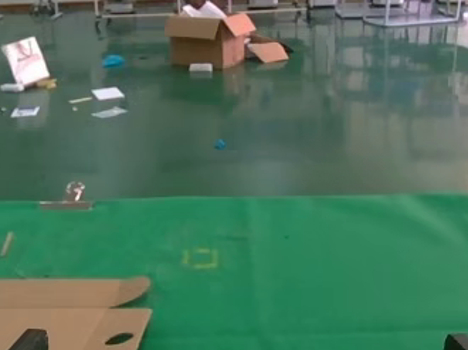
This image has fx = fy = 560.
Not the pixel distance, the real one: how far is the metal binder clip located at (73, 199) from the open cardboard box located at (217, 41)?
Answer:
They're about 358.1 cm apart.
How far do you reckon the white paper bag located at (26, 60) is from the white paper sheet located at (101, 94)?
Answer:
Best guess: 59.0 cm.
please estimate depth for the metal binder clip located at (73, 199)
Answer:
I'd say 79.2 cm.
